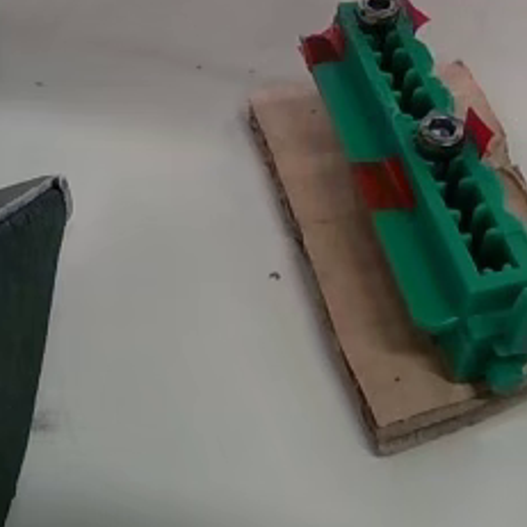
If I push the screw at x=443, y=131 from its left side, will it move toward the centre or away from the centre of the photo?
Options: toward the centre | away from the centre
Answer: away from the centre
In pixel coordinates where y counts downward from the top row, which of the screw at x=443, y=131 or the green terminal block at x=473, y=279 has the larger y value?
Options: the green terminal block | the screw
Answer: the green terminal block
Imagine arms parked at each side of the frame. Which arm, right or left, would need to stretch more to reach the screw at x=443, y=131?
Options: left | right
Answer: left
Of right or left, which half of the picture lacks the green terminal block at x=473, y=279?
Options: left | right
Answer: left
